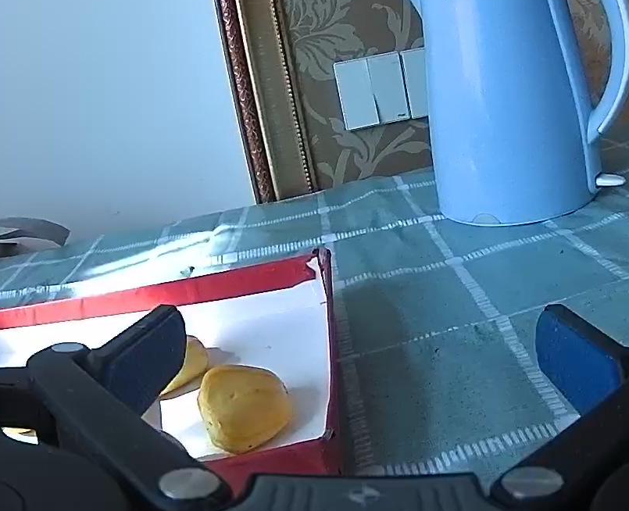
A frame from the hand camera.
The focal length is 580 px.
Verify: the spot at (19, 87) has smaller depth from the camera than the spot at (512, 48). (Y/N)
N
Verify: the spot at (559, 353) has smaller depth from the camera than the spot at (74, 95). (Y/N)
Y
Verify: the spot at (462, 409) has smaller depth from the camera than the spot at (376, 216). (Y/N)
Y
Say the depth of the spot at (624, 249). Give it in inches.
14.5
